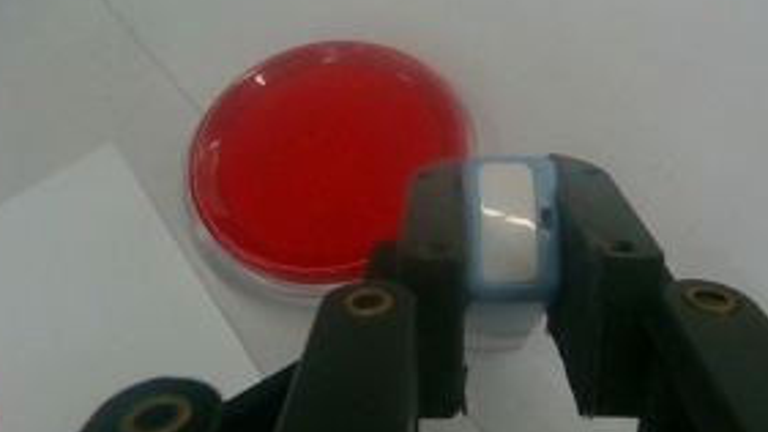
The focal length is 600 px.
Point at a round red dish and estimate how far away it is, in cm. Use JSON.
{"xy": [337, 116], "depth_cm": 16.8}
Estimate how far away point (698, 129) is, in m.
0.179
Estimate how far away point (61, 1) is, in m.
0.212
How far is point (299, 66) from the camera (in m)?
0.176
